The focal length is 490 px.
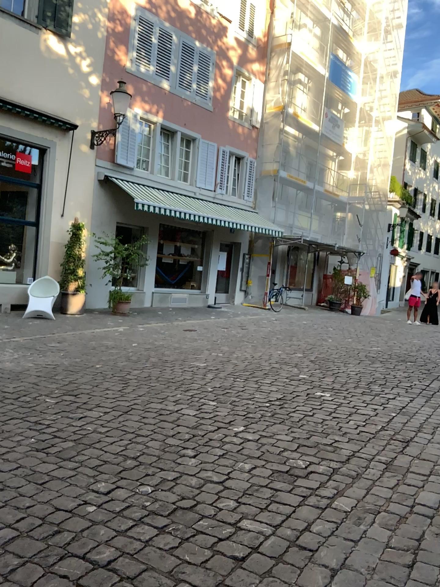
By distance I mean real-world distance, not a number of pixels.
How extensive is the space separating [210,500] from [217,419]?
1.28 metres

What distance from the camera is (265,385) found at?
4855mm

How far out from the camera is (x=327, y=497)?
2576 millimetres

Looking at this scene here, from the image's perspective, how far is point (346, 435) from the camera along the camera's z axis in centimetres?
352

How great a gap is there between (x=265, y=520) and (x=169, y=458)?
2.89 ft

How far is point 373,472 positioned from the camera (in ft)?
9.55

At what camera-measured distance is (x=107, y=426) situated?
3.59m

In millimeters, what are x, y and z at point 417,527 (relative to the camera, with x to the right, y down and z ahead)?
(933, 1132, 2316)

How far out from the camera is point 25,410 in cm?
396

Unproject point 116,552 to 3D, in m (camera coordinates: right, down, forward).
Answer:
(-0.43, 1.11, 2.06)

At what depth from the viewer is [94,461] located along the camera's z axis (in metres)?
2.98

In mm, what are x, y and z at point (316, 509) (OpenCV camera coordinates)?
(485, 1109, 2455)

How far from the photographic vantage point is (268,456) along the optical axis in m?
3.12

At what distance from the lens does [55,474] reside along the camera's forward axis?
110 inches
